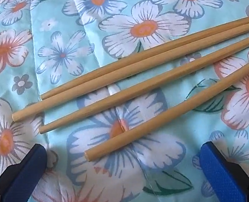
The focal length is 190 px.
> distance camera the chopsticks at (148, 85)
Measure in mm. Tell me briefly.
Approximately 117 millimetres.
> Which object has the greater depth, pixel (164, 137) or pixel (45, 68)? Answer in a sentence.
The farther one is pixel (45, 68).
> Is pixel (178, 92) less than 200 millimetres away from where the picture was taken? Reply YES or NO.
YES
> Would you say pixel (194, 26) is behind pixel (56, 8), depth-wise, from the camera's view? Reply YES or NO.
NO
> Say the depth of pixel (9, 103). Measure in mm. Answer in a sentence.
Pixel (9, 103) sits about 124 millimetres away.
